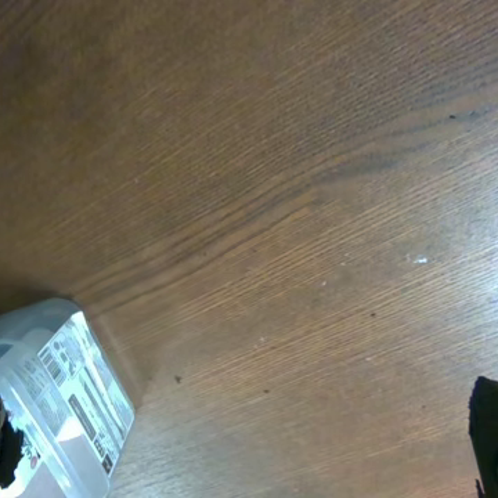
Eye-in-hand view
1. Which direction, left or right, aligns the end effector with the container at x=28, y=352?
I'm going with left.
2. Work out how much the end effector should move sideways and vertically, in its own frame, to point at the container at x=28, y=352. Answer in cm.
The gripper should go 10.2cm to the left and 7.7cm down.
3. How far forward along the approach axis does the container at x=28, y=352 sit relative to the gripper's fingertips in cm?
11.9cm along the approach axis.
